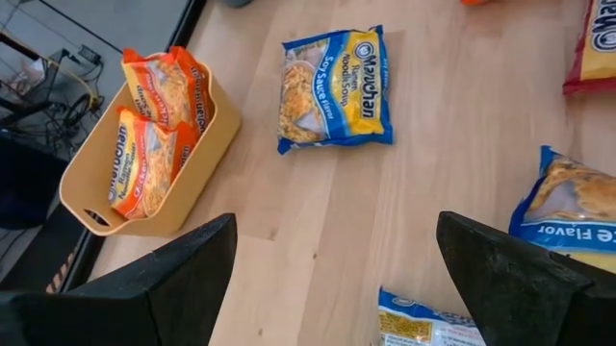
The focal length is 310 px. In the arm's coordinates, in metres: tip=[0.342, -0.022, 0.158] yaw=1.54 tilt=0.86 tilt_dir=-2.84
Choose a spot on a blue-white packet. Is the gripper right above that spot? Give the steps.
Blue-white packet: pixel (414, 325)
Where the gripper would land: (397, 284)
Error right in the image ~ 0.011 m
Error up in the image ~ -0.030 m
Image right, in the arm's axes = (cos(yaw), sin(yaw)) = (cos(1.54), sin(1.54)) = (0.031, 1.000)
Image up, in the arm's axes = (-sin(yaw), cos(yaw)) = (-1.000, 0.031)
Move = error right * image right + error up * image up = 0.011 * (0.031, 1.000) + (-0.030) * (-1.000, 0.031) = (0.030, 0.010) m
New position = tip + move = (0.342, -0.022) + (0.030, 0.010) = (0.372, -0.012) m
Length of the move = sqrt(0.030**2 + 0.010**2) = 0.032 m
Lined up (within 0.02 m)? 0.032 >= 0.02, so no
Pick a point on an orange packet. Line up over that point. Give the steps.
Orange packet: pixel (152, 147)
Where the gripper would land: (397, 284)
Error right in the image ~ -0.231 m
Error up in the image ~ 0.141 m
Image right, in the arm's axes = (cos(yaw), sin(yaw)) = (cos(1.54), sin(1.54)) = (0.031, 1.000)
Image up, in the arm's axes = (-sin(yaw), cos(yaw)) = (-1.000, 0.031)
Move = error right * image right + error up * image up = -0.231 * (0.031, 1.000) + 0.141 * (-1.000, 0.031) = (-0.148, -0.227) m
New position = tip + move = (0.342, -0.022) + (-0.148, -0.227) = (0.194, -0.249) m
Length of the move = sqrt((-0.148)**2 + (-0.227)**2) = 0.271 m
Lined up before moving (within 0.02 m)? 0.271 >= 0.02, so no
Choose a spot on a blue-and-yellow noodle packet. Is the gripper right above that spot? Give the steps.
Blue-and-yellow noodle packet: pixel (334, 107)
Where the gripper would land: (397, 284)
Error right in the image ~ -0.037 m
Error up in the image ~ 0.161 m
Image right, in the arm's axes = (cos(yaw), sin(yaw)) = (cos(1.54), sin(1.54)) = (0.031, 1.000)
Image up, in the arm's axes = (-sin(yaw), cos(yaw)) = (-1.000, 0.031)
Move = error right * image right + error up * image up = -0.037 * (0.031, 1.000) + 0.161 * (-1.000, 0.031) = (-0.162, -0.032) m
New position = tip + move = (0.342, -0.022) + (-0.162, -0.032) = (0.180, -0.054) m
Length of the move = sqrt((-0.162)**2 + (-0.032)**2) = 0.165 m
Lined up (within 0.02 m)? 0.165 >= 0.02, so no
